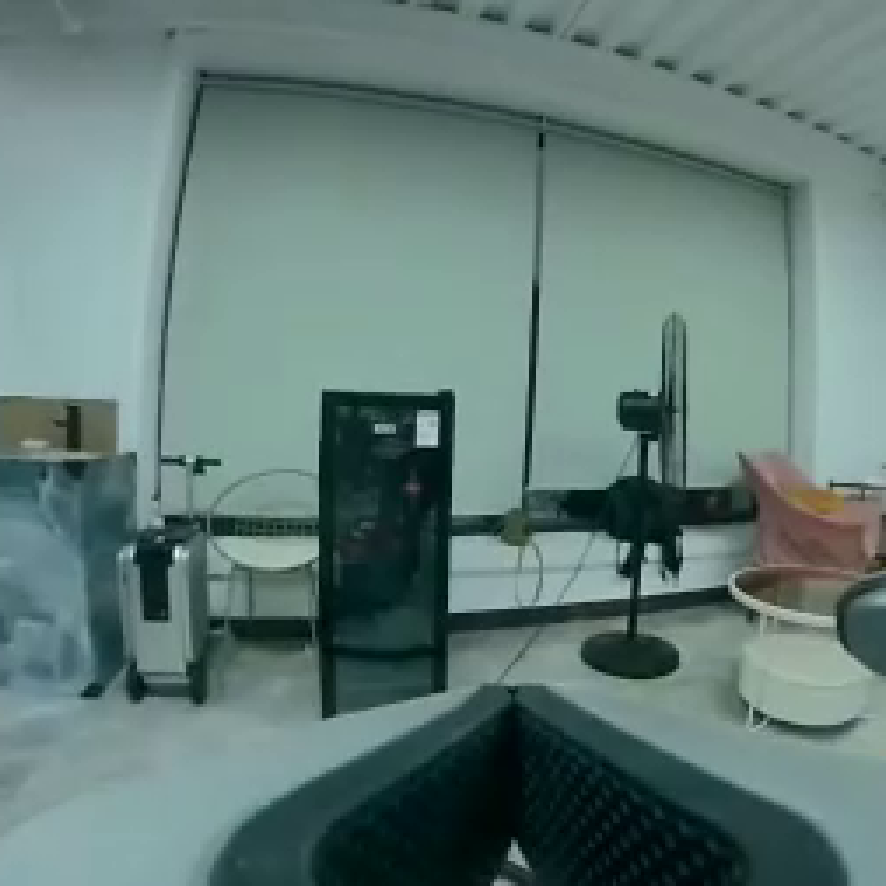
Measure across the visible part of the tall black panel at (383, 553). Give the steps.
Real size ≈ 38.7 cm
Endpoints: (320, 553), (450, 553)
Size in the image = 450 - 320 = 130 px
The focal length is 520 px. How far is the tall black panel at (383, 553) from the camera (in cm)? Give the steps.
Depth = focal length · real size / size in the image = 520 · 38.7 / 130 = 154.8 cm
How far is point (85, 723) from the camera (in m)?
1.298
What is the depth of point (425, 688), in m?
1.576
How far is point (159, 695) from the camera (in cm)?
154.3
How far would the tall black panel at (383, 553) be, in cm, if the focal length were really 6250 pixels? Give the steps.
Depth = focal length · real size / size in the image = 6250 · 38.7 / 130 = 1860.6 cm
